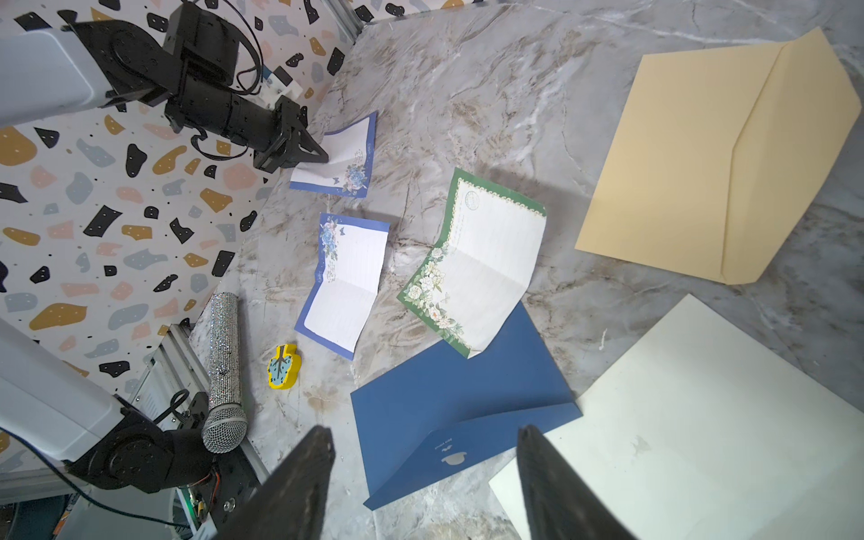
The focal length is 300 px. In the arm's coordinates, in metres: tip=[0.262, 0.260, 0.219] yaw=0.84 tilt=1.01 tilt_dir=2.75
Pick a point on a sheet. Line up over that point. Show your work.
Sheet: pixel (466, 287)
Spot straight below the gripper: (541, 434)
Gap right in the picture ≈ -0.058 m
Gap up in the picture ≈ 0.135 m
Picture right, in the arm's axes = (cos(yaw), sin(yaw)) = (cos(0.84), sin(0.84)) = (0.667, 0.745)
Picture up, in the arm's axes = (-sin(yaw), cos(yaw)) = (-0.745, 0.667)
Move = gap right * picture right + gap up * picture up = -0.058 * (0.667, 0.745) + 0.135 * (-0.745, 0.667) = (-0.139, 0.047) m
New position = tip + move = (0.262, 0.260) + (-0.139, 0.047) = (0.123, 0.307) m
Length of the move = sqrt((-0.139)^2 + 0.047^2) = 0.147 m
Already lined up (within 0.02 m)? 0.147 >= 0.02, so no
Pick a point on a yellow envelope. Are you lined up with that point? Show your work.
Yellow envelope: pixel (739, 119)
Spot straight below the gripper: (541, 434)
Gap right in the picture ≈ 0.202 m
Gap up in the picture ≈ 0.228 m
Picture right, in the arm's axes = (cos(yaw), sin(yaw)) = (cos(0.84), sin(0.84)) = (0.667, 0.745)
Picture up, in the arm's axes = (-sin(yaw), cos(yaw)) = (-0.745, 0.667)
Move = gap right * picture right + gap up * picture up = 0.202 * (0.667, 0.745) + 0.228 * (-0.745, 0.667) = (-0.035, 0.303) m
New position = tip + move = (0.262, 0.260) + (-0.035, 0.303) = (0.227, 0.563) m
Length of the move = sqrt((-0.035)^2 + 0.303^2) = 0.305 m
Lined up (within 0.02 m)? 0.305 >= 0.02, so no
